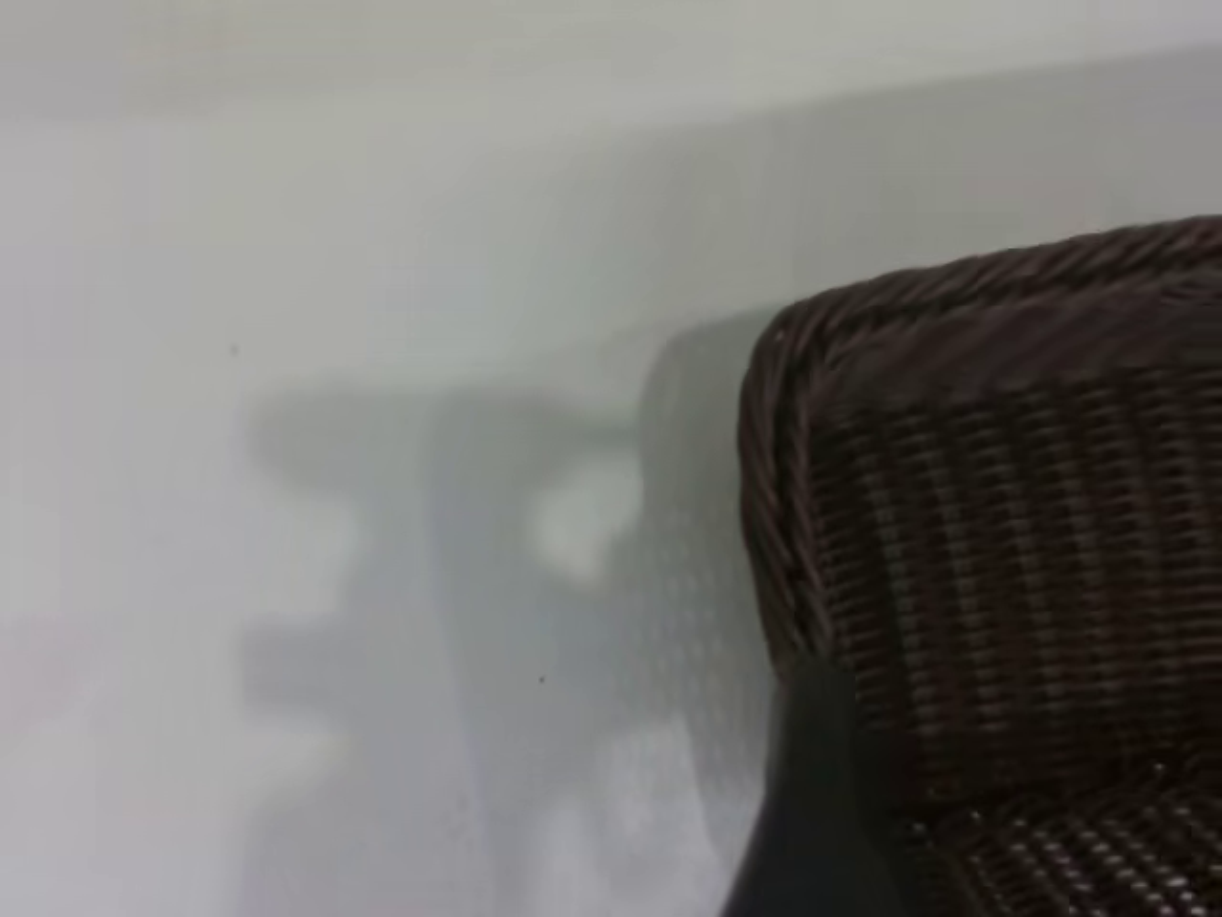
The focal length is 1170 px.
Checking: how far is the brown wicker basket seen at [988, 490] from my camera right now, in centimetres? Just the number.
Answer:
37
